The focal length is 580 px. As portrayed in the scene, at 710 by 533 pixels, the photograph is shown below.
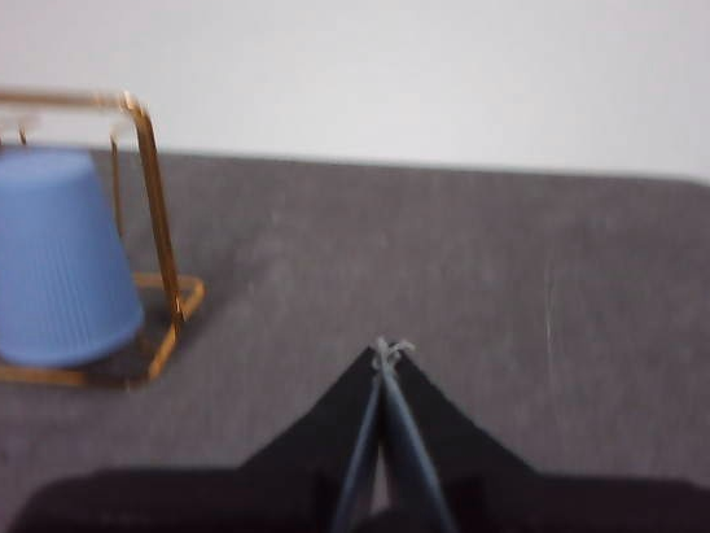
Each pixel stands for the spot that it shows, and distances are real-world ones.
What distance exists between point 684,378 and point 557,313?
0.335 ft

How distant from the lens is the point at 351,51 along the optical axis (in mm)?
708

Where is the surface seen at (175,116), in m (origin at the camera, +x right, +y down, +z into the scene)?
(-0.230, -0.194, 0.763)

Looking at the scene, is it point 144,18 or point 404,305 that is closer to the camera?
point 404,305

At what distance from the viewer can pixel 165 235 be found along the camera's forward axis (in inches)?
16.07

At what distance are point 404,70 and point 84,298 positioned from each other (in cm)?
50.8

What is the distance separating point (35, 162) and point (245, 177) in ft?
1.269

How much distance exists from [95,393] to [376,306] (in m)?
0.206

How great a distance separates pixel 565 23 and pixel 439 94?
0.167 meters

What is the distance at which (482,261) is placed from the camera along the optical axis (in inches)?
21.27

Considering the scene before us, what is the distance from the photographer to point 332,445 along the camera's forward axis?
87mm

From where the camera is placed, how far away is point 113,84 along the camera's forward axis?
2.454 feet

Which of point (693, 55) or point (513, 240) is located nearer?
point (513, 240)

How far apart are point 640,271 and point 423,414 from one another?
50.1 centimetres

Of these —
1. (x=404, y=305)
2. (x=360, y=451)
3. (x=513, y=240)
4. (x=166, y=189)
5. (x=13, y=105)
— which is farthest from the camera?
(x=166, y=189)

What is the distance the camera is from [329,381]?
39.3 cm

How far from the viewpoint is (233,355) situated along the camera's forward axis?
41.4 centimetres

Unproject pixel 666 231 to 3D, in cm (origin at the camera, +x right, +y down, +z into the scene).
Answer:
(33.2, -3.7, 60.6)

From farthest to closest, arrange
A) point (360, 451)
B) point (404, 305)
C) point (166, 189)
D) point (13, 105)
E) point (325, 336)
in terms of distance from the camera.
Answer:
point (166, 189) > point (404, 305) > point (325, 336) > point (13, 105) > point (360, 451)

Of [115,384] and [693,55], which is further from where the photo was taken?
[693,55]

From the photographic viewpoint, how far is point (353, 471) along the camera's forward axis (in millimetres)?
86

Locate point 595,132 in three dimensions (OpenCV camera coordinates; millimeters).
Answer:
(311, -173, 738)

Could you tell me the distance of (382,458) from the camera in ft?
0.408
